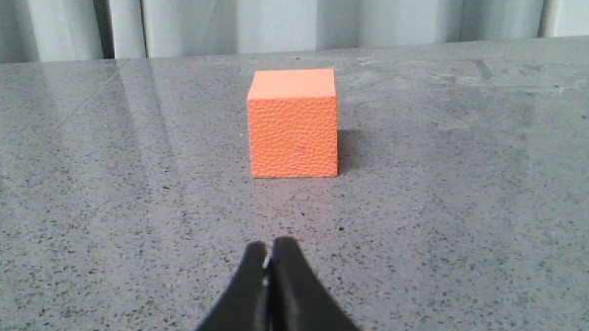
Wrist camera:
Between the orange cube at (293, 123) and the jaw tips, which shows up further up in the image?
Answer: the orange cube at (293, 123)
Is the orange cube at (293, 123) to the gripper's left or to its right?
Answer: right
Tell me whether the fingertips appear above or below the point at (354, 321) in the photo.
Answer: above
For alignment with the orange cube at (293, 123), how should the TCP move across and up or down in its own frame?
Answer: right: 1.1cm, down: 3.0cm
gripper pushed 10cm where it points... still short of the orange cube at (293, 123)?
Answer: yes
